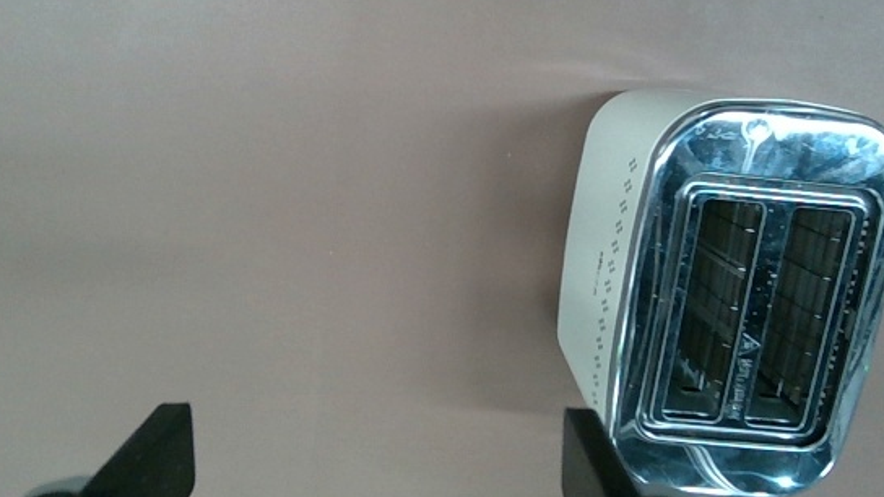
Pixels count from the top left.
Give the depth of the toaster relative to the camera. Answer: 36.7 cm
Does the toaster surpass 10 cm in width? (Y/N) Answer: Y
